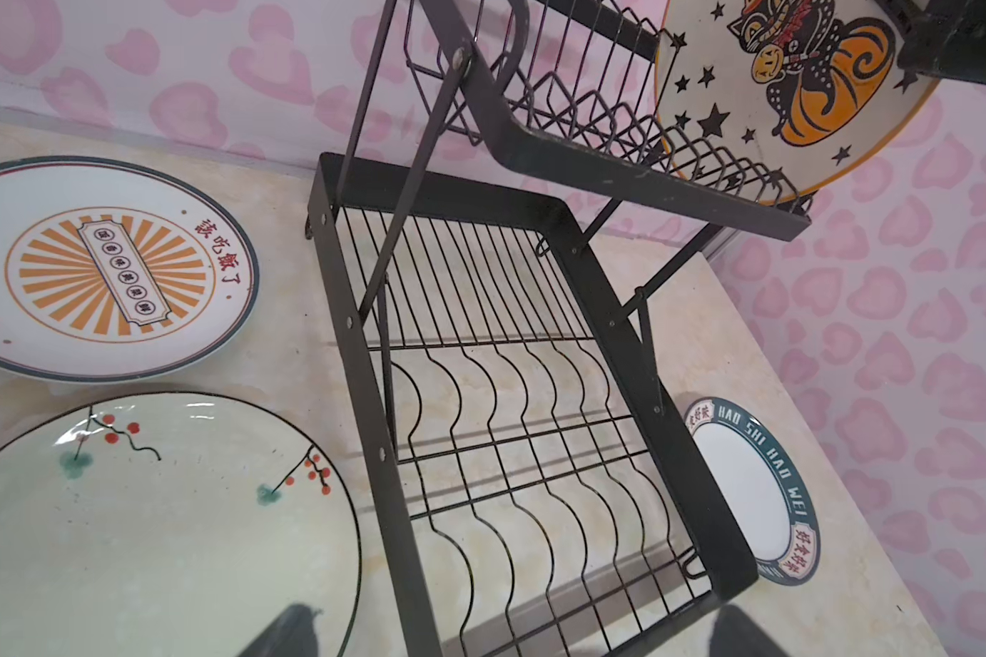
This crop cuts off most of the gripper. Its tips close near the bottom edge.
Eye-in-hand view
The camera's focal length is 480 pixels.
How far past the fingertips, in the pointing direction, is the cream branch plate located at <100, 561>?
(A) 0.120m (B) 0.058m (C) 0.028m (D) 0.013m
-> A
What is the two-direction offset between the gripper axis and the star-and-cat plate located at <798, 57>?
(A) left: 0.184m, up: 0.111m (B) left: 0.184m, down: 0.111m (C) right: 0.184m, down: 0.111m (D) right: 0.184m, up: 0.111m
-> D
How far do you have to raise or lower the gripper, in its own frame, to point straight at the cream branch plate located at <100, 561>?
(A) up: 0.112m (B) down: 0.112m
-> B
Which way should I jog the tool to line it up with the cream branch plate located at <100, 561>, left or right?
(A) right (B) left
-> B
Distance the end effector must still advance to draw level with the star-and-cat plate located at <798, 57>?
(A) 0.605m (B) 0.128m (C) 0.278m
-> C
